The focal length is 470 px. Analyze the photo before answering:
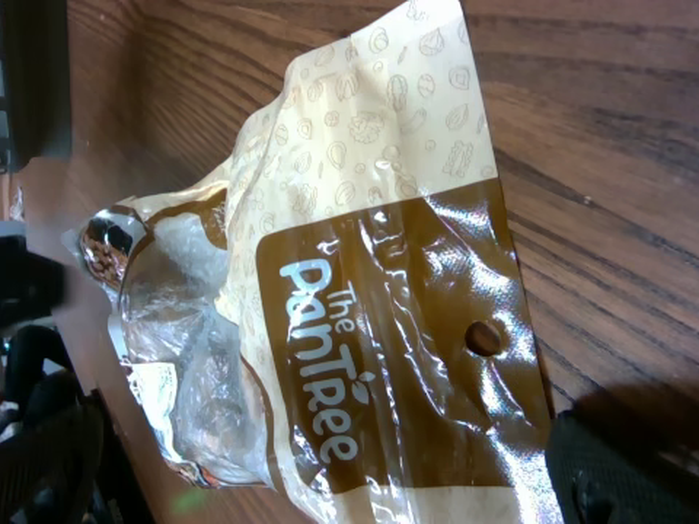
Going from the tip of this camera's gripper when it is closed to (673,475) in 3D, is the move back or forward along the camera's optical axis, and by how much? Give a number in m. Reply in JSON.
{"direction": "back", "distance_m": 0.027}

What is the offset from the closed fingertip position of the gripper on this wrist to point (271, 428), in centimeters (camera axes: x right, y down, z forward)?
(-1.8, 1.4, 4.1)

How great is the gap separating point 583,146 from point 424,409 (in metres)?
0.065

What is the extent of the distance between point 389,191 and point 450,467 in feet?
0.212

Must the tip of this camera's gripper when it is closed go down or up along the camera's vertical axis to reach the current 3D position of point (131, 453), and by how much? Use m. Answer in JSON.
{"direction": "down", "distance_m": 0.115}

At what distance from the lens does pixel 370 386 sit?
116mm

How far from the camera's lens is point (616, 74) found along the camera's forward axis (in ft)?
0.268

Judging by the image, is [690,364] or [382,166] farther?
[382,166]

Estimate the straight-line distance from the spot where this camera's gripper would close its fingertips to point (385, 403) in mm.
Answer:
24

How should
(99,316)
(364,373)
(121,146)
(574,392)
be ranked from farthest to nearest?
(99,316)
(121,146)
(364,373)
(574,392)

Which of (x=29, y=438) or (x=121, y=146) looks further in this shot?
(x=121, y=146)

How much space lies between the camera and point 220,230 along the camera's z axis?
0.157 m

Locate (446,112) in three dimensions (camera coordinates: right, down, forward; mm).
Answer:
(21, -33, 106)

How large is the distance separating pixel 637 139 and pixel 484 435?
6.6cm

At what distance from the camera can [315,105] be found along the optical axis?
0.123 meters

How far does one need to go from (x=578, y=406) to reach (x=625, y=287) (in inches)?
1.03

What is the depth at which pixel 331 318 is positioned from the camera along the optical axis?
0.118 m

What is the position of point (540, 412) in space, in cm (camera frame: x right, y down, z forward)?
(3.9, 3.1, 9.9)

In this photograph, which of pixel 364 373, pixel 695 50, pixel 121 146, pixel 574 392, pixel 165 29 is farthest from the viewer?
pixel 121 146

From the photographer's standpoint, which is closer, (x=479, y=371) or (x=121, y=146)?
(x=479, y=371)

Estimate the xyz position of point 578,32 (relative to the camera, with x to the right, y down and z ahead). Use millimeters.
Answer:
(41, -41, 85)

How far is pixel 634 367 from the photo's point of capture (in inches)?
3.41

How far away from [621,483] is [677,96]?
0.201 feet

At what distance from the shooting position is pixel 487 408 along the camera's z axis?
10.4 cm

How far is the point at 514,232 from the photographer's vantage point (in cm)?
10.0

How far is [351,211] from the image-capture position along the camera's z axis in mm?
113

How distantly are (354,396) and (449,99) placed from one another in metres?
0.074
